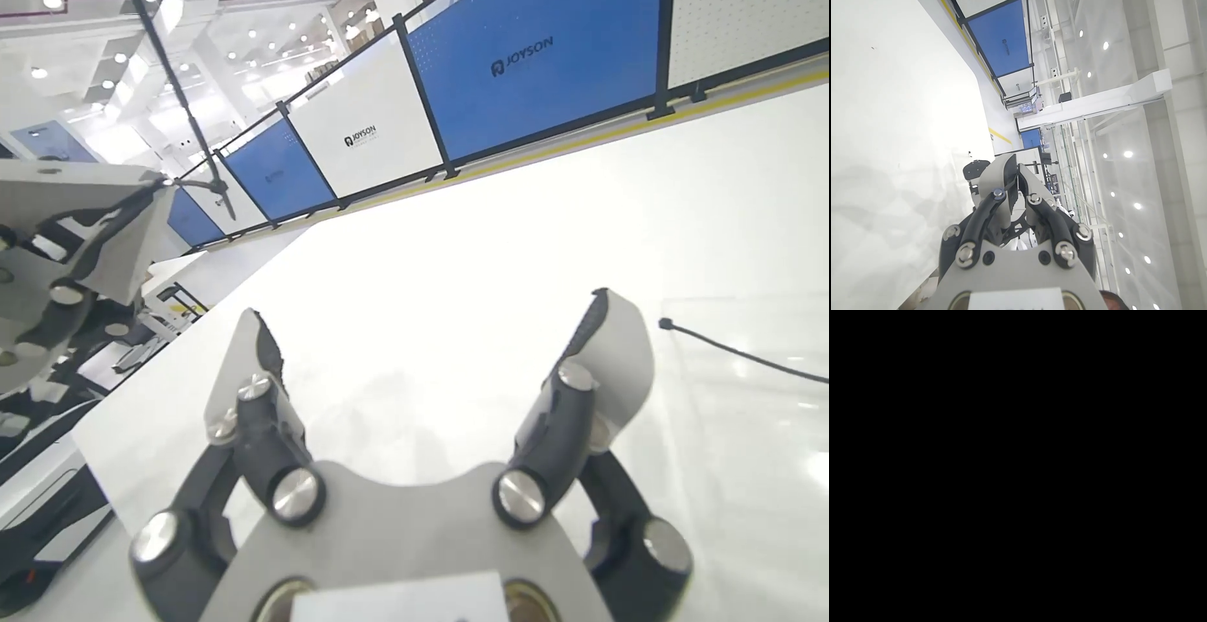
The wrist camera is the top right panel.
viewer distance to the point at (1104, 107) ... 2.97 m
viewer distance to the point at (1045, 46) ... 3.97 m
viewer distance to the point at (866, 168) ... 0.16 m
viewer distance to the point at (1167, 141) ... 2.41 m
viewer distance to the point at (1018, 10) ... 1.67 m
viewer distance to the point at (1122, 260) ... 3.90 m
